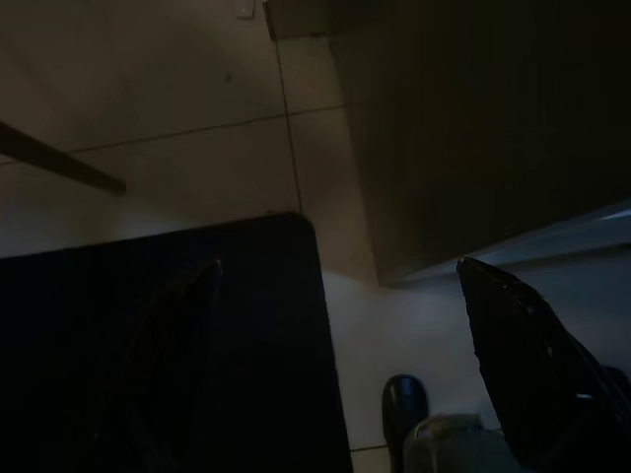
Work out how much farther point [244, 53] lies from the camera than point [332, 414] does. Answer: 151 millimetres
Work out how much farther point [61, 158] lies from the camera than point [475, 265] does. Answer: 526 millimetres
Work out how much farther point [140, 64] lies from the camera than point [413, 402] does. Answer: 223 millimetres
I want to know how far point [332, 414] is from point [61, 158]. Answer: 600 millimetres
